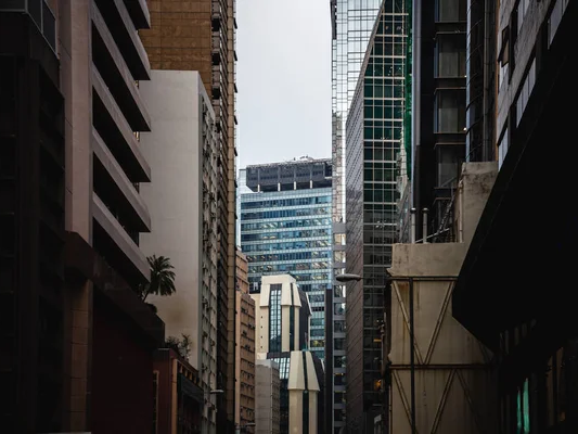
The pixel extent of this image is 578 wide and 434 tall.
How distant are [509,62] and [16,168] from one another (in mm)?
18038

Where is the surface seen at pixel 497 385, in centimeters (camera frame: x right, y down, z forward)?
(842, 682, 5224)

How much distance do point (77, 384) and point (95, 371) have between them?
26.7 ft

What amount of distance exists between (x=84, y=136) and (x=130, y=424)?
19.9 metres

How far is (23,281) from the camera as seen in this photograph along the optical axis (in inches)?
1629

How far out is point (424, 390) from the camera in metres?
54.3

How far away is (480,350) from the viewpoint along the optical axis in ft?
178

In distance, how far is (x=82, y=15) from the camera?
51731 mm

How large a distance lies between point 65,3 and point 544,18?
21043 mm

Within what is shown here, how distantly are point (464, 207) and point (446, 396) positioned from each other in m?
8.03

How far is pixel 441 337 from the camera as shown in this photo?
54695 millimetres

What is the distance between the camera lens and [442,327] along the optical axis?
54820 mm

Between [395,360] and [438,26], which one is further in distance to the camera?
[438,26]

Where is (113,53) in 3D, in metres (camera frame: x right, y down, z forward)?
(-8.20, -7.62, 60.48)

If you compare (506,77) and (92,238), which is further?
(92,238)

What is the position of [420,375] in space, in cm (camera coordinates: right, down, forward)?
(552, 668, 5436)

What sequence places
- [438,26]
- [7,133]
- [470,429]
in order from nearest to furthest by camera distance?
1. [7,133]
2. [470,429]
3. [438,26]

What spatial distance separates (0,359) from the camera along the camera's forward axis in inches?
1589

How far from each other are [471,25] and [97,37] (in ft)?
67.1

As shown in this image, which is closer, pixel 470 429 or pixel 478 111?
pixel 470 429

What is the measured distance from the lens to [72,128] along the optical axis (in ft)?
164

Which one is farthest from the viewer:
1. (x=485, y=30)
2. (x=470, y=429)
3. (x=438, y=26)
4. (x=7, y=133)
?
(x=438, y=26)

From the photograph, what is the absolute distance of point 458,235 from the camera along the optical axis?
189 ft
